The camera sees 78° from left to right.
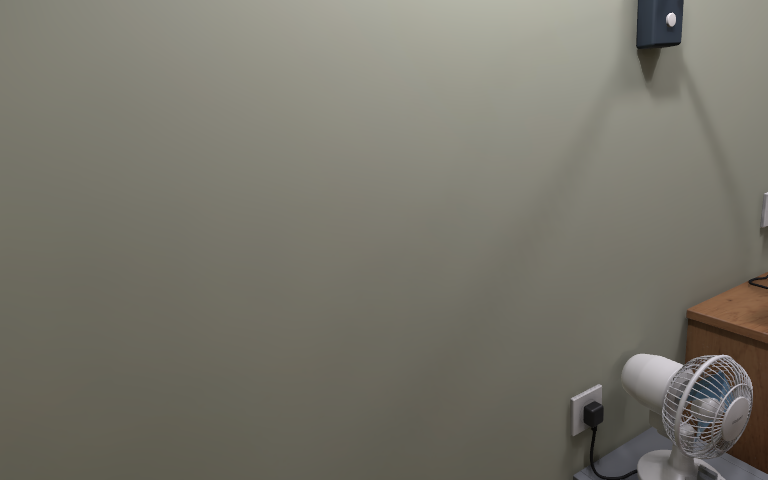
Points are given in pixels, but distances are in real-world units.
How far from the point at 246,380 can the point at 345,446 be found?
7.59 inches

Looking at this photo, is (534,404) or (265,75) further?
(534,404)

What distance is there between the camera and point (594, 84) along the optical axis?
793mm

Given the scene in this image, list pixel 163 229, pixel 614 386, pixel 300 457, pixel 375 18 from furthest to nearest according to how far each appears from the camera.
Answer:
pixel 614 386 → pixel 300 457 → pixel 375 18 → pixel 163 229

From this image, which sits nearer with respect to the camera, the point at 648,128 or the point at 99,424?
the point at 99,424

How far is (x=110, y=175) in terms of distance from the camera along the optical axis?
48.6 centimetres

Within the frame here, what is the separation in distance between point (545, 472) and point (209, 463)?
0.65 meters

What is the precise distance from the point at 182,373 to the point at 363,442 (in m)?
0.29

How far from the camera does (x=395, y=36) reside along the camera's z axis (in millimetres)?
607

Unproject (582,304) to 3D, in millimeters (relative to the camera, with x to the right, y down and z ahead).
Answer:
(370, 120, 887)

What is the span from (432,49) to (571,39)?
0.870 feet

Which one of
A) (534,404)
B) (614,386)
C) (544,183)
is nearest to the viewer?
(544,183)

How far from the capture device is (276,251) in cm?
58.5

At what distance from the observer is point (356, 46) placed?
1.917 ft

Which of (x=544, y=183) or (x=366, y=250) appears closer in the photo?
(x=366, y=250)

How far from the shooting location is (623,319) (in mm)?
958

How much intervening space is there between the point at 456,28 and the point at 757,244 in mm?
1012

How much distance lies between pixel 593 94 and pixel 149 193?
2.279 feet

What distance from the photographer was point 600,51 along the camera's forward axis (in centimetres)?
78.6

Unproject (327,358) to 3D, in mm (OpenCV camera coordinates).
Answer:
(-77, 161, 647)

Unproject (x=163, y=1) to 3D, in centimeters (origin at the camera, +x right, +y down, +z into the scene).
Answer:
(-22.2, -24.0, 47.9)

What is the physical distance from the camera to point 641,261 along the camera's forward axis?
0.95m

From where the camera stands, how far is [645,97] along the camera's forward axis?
0.86m
